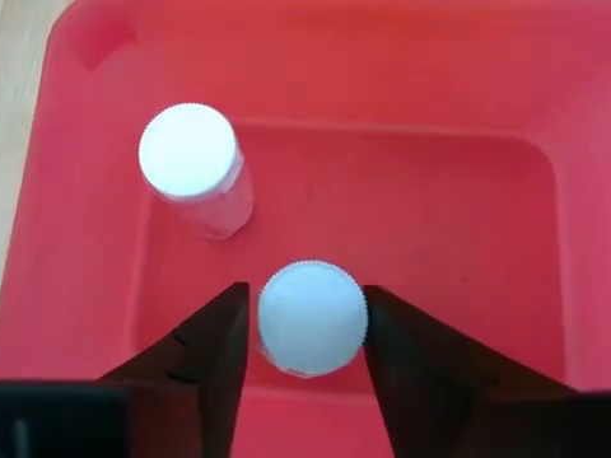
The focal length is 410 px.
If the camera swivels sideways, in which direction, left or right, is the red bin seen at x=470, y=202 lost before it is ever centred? Left.
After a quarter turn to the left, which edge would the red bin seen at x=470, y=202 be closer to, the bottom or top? Top.
